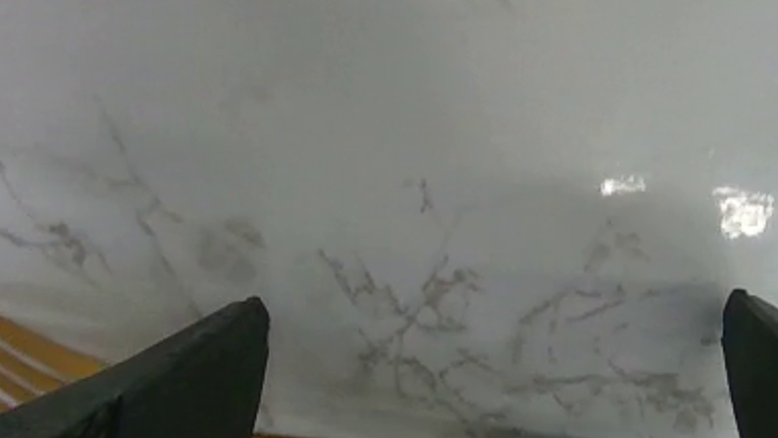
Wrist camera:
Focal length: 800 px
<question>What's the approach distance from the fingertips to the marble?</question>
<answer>0.029 m</answer>
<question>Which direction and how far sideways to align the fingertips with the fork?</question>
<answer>0.094 m left</answer>
